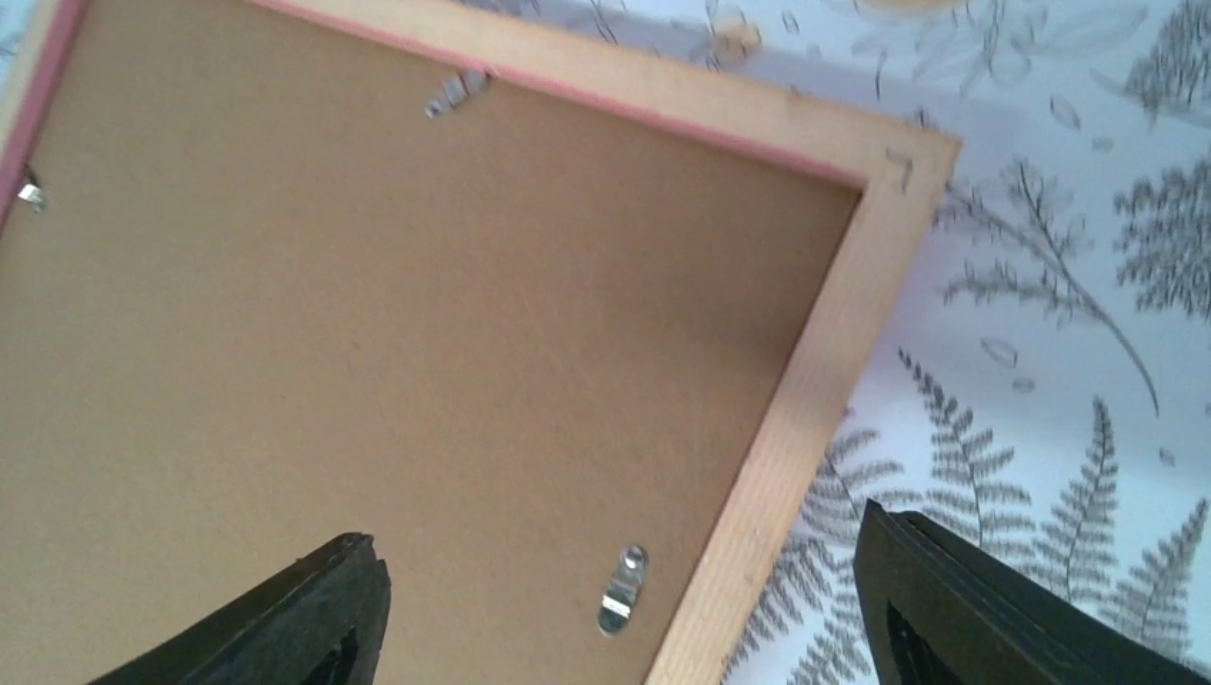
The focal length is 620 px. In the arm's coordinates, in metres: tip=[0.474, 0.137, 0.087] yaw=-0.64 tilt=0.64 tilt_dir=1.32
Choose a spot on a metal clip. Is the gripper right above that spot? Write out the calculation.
Metal clip: at (624, 588)
Going straight down, the gripper lands at: (698, 511)
Gap right in the picture: about -0.022 m
Gap up in the picture: about -0.021 m
Picture right, in the arm's axes = (cos(yaw), sin(yaw)) = (cos(-0.64), sin(-0.64)) = (0.802, -0.597)
Picture up, in the arm's axes = (-sin(yaw), cos(yaw)) = (0.597, 0.802)
Move = gap right * picture right + gap up * picture up = -0.022 * (0.802, -0.597) + (-0.021) * (0.597, 0.802) = (-0.030, -0.004) m
Target = tip + move = (0.474, 0.137) + (-0.030, -0.004) = (0.444, 0.133) m
Length of the move = sqrt((-0.030)^2 + (-0.004)^2) = 0.030 m
Lined up (within 0.02 m)? 0.030 >= 0.02, so no
